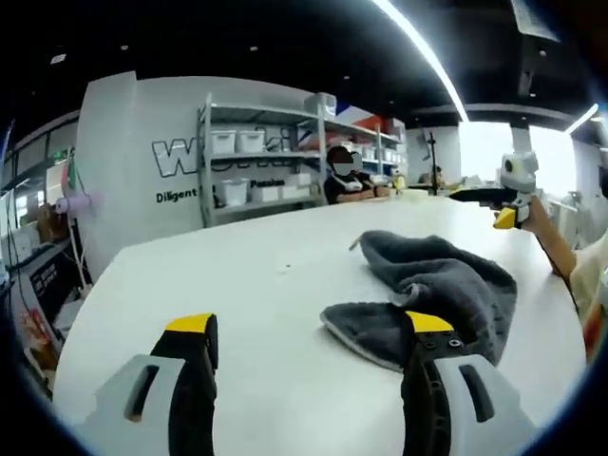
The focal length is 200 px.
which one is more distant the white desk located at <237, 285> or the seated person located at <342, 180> The seated person is further.
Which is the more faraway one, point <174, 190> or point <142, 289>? Point <174, 190>, by depth.
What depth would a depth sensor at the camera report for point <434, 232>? Depth: 57 centimeters.
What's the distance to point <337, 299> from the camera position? That's 28 centimeters.
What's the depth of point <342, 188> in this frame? 165 centimeters or so.
